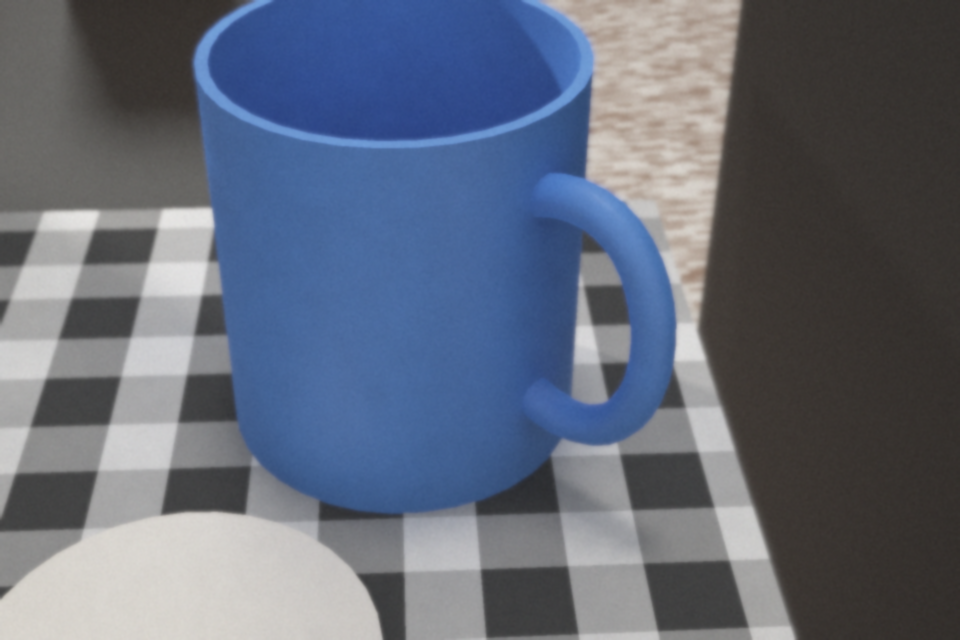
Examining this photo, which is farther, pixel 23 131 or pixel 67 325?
pixel 23 131

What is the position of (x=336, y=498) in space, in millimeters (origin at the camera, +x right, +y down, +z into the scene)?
(-35, 44, 333)

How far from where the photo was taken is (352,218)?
28.3 cm

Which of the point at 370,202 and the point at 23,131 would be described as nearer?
the point at 370,202

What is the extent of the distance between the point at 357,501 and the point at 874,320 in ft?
1.865

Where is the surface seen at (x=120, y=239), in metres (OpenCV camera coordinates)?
(-0.115, -0.026, 0.431)

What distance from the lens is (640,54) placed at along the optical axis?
2382 mm

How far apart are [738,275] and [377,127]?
2.401 ft

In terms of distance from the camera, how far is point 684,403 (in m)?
0.368

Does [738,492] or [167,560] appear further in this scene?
[738,492]

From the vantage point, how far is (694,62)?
7.738 ft

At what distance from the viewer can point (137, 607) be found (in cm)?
30.1

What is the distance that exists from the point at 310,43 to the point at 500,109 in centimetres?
5.2

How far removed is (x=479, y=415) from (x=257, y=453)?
0.063m

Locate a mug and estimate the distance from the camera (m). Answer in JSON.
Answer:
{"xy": [415, 246], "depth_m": 0.286}

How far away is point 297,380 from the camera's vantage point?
0.315 meters

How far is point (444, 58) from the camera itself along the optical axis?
35.4cm

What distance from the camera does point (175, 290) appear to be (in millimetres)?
408
